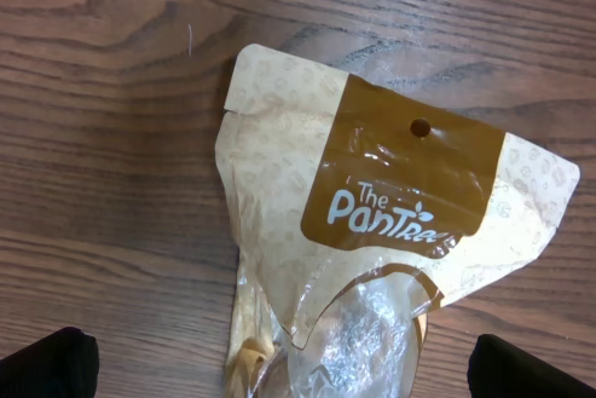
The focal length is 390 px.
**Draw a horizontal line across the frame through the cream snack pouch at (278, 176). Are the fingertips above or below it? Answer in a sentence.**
In the frame, the fingertips are below the cream snack pouch at (278, 176).

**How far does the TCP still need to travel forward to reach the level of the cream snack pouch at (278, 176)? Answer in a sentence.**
The approach-axis offset between the TCP and the cream snack pouch at (278, 176) is 7.1 cm.

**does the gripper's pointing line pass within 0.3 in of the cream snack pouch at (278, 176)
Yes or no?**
no

